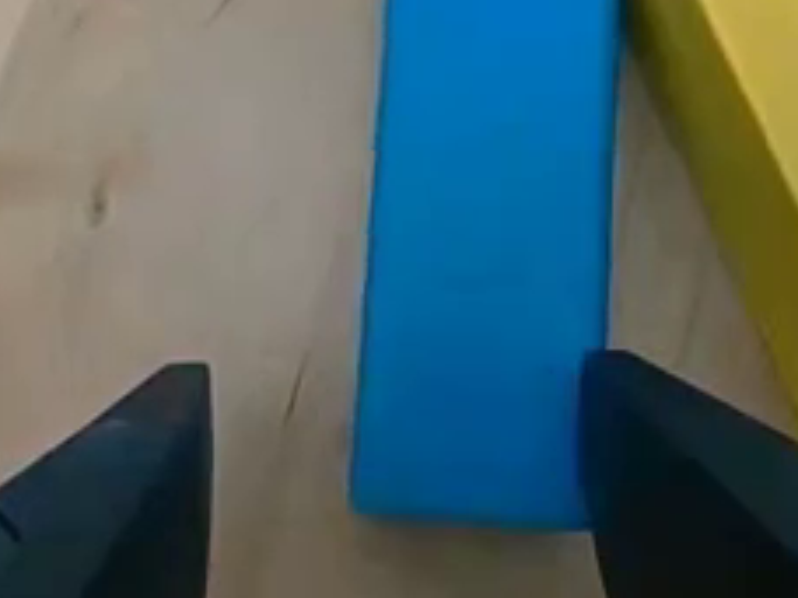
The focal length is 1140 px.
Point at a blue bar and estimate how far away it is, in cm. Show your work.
Position in the image: (498, 92)
Edges: (377, 162), (610, 178)
Size in the image = √((610 − 377)² + (178 − 162)²) = 234 px
Physical size ≈ 2.3 cm
Distance = focal length × physical size / size in the image = 1140 × 2.3 / 234 = 11.2 cm
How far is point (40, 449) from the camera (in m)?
0.127
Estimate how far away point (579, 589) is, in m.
0.121
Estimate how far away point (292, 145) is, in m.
0.132
